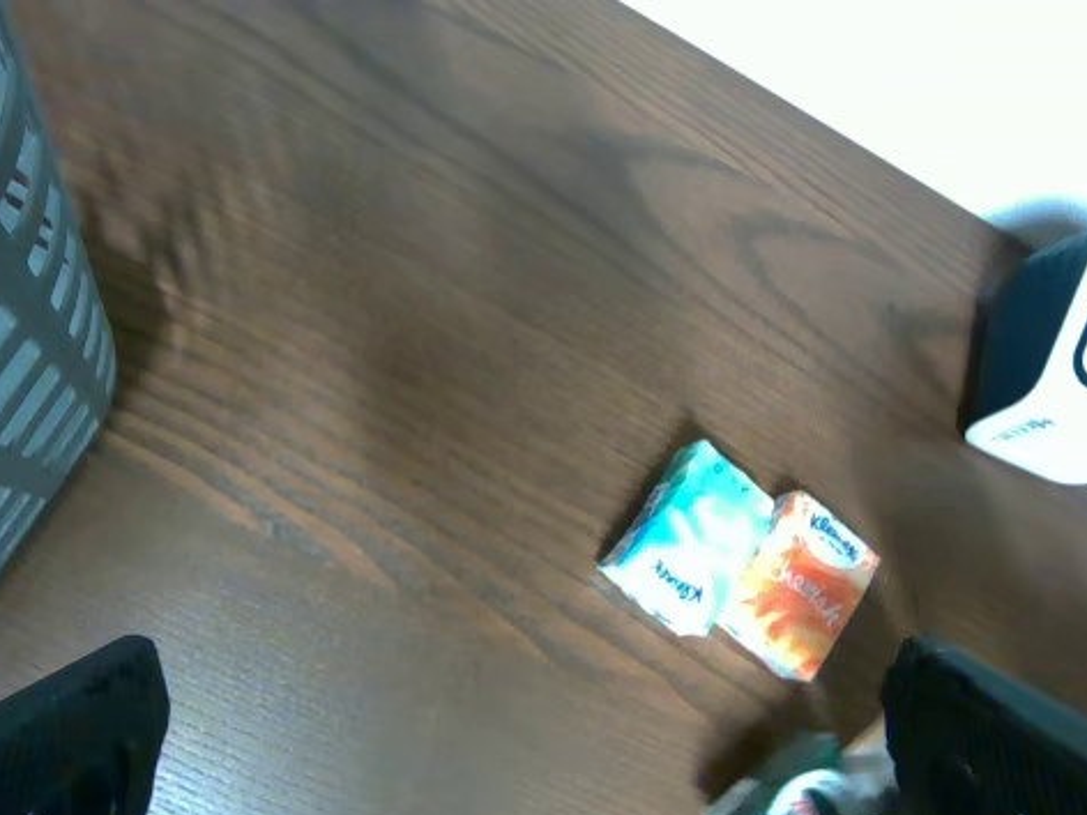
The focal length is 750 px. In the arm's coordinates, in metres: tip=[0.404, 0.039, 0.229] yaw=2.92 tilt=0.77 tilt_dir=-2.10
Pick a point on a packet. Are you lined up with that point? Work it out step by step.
Packet: pixel (680, 555)
Going straight down, the gripper lands at: (353, 636)
Gap right in the image: about 0.135 m
Gap up in the image: about 0.036 m
Image right, in the arm's axes = (cos(yaw), sin(yaw)) = (cos(2.92), sin(2.92)) = (-0.976, 0.220)
Image up, in the arm's axes = (-sin(yaw), cos(yaw)) = (-0.220, -0.976)
Move = gap right * image right + gap up * image up = 0.135 * (-0.976, 0.220) + 0.036 * (-0.220, -0.976) = (-0.140, -0.005) m
Target = tip + move = (0.404, 0.039) + (-0.140, -0.005) = (0.264, 0.034) m
Distance to move = sqrt((-0.140)^2 + (-0.005)^2) = 0.140 m
Lined up (within 0.02 m)? 0.140 >= 0.02, so no
